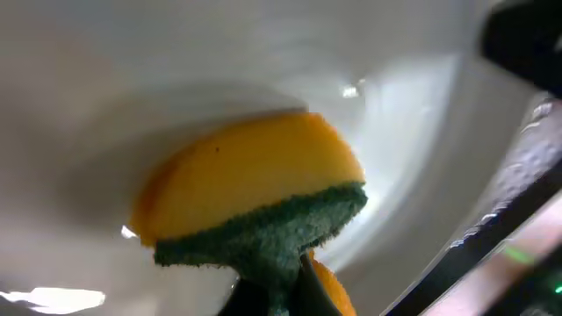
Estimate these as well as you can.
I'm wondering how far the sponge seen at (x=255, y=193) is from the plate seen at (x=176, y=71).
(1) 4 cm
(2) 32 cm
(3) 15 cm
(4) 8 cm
1

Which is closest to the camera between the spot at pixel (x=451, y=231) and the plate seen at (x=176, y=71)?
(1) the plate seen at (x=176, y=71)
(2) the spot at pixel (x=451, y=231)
1

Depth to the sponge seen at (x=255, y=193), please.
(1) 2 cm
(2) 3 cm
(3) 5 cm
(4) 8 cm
4

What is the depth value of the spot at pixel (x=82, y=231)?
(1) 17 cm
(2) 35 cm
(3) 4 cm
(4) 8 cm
4

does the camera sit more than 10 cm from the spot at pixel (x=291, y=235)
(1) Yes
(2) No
2

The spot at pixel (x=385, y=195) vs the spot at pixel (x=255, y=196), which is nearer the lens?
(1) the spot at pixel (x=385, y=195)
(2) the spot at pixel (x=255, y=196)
2

